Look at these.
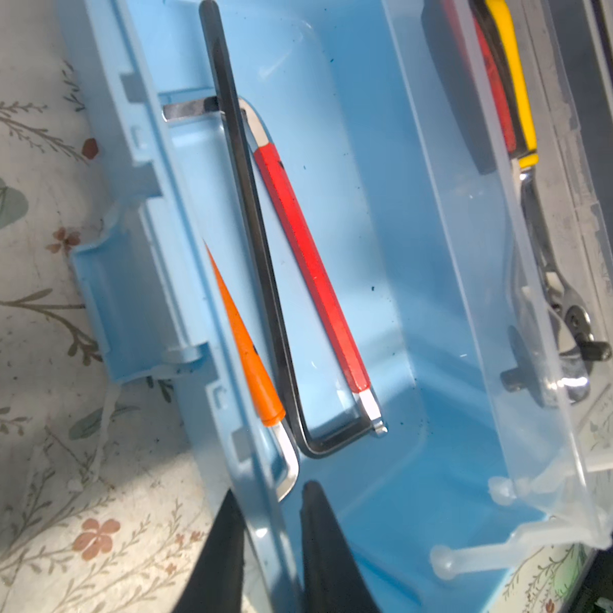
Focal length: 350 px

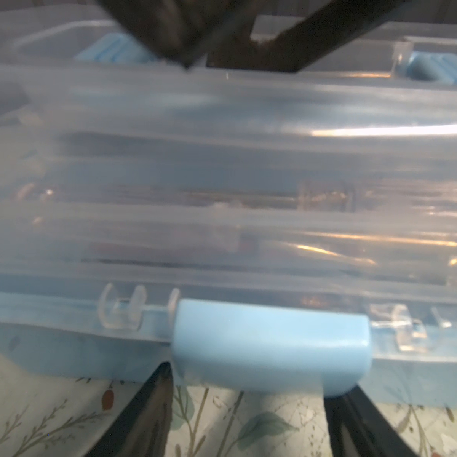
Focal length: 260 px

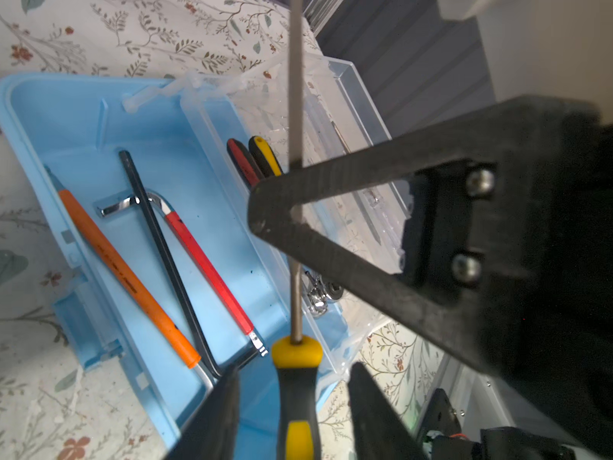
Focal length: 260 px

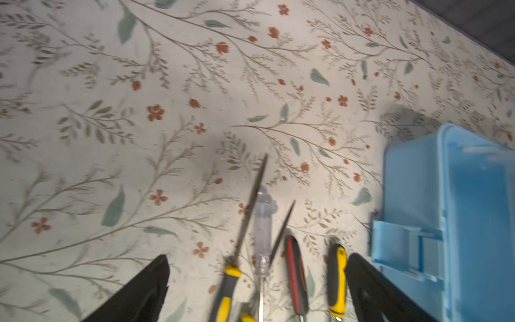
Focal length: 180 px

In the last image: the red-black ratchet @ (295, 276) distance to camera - 0.178 meters
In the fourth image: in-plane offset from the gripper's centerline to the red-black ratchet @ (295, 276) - 0.039 meters to the right, then 0.087 meters down
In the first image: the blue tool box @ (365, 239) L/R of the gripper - right
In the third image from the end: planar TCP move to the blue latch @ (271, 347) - 0.006 meters to the right, then 0.036 meters up
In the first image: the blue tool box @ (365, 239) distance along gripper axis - 0.136 meters
